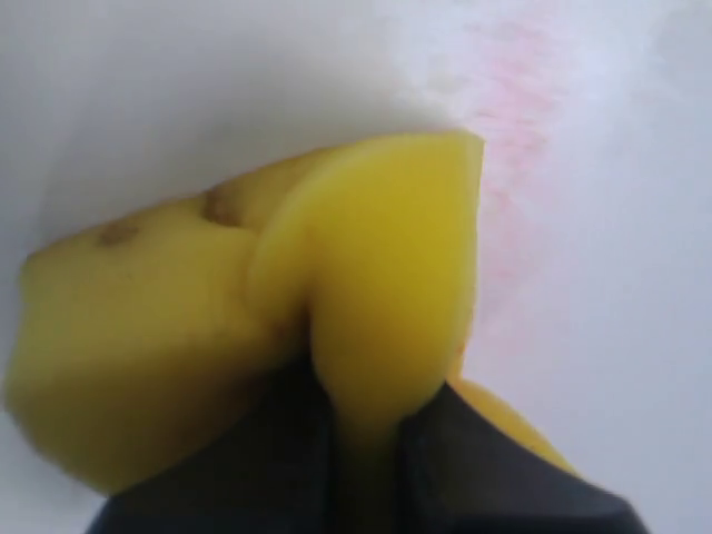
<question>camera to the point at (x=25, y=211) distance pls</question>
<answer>It's 4.9 in away.</answer>
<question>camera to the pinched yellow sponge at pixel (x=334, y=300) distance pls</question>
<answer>It's 3.8 in away.</answer>
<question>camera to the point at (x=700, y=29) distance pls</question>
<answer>It's 5.3 in away.</answer>
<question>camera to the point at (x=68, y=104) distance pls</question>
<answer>It's 4.6 in away.</answer>
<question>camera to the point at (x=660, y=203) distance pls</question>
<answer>It's 6.1 in away.</answer>
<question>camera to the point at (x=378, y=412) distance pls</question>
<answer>It's 3.6 in away.</answer>
